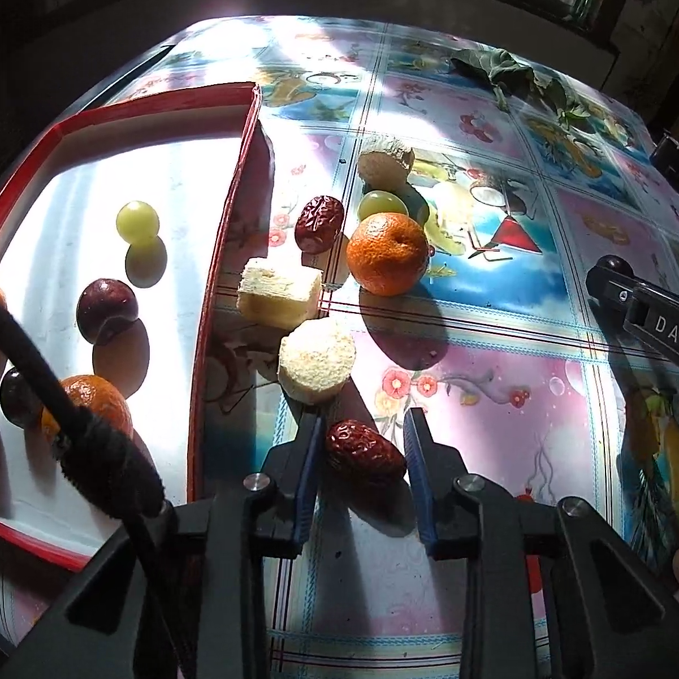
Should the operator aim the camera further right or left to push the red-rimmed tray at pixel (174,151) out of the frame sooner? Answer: Right
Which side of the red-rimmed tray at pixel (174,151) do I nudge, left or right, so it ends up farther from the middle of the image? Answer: Right
